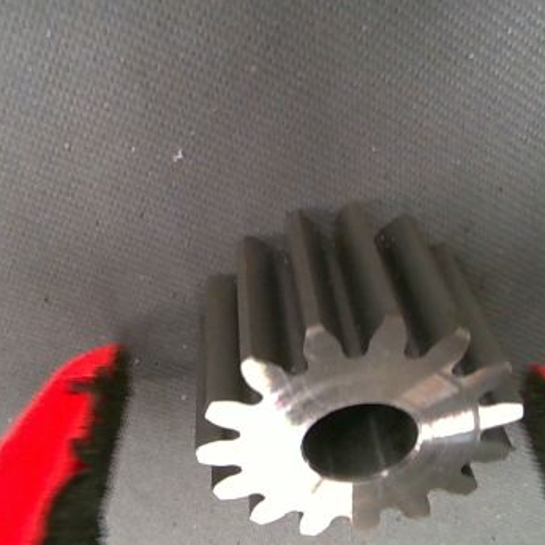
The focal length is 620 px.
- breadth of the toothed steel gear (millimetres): 41
